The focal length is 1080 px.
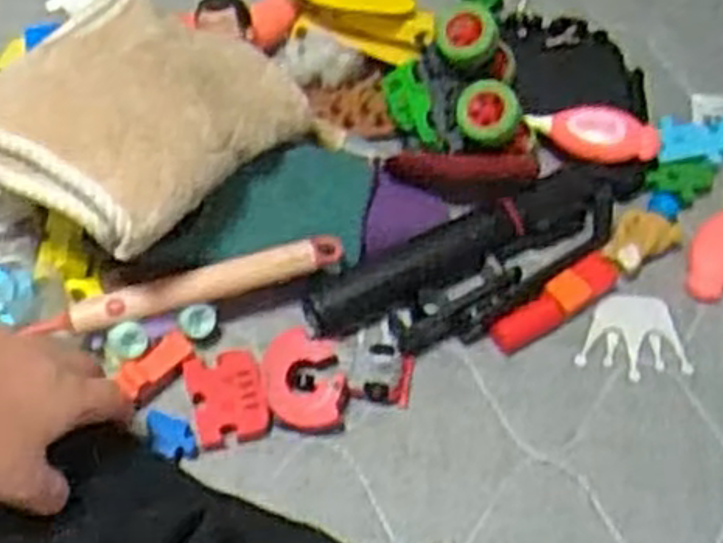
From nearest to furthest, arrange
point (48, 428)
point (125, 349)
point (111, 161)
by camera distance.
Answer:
point (48, 428), point (111, 161), point (125, 349)

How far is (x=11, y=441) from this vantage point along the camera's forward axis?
1.468ft

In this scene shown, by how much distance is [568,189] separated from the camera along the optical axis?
66.1 centimetres

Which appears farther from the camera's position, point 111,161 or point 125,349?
point 125,349

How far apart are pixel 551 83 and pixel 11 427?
16.62 inches

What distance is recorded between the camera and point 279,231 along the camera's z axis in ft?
2.010

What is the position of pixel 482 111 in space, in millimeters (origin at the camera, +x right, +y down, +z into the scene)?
(67, -89, 603)

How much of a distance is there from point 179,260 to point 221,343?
0.056m

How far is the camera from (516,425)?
0.612 meters

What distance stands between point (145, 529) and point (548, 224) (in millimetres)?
298

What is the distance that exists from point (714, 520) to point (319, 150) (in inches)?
11.57

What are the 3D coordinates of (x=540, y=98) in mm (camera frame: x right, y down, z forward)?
(118, -114, 718)

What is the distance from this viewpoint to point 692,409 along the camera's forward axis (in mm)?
621

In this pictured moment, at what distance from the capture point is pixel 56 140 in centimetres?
53.6

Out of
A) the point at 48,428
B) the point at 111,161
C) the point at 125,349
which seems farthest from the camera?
the point at 125,349

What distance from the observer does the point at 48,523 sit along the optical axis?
519 mm

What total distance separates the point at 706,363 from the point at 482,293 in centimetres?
13.6

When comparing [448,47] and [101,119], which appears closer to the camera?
[101,119]

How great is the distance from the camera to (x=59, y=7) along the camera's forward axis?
2.146 ft

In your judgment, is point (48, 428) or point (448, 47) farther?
point (448, 47)

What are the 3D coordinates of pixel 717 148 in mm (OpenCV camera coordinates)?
(221, -77, 684)

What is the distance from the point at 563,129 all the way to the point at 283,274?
19.6 cm

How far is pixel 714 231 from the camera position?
66.1 cm
